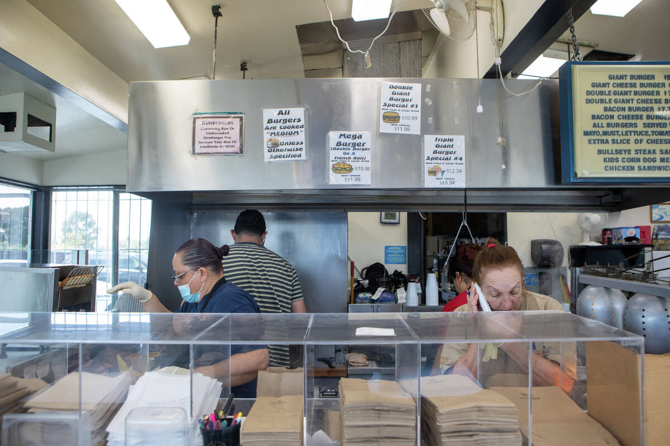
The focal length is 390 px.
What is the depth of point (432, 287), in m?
3.752
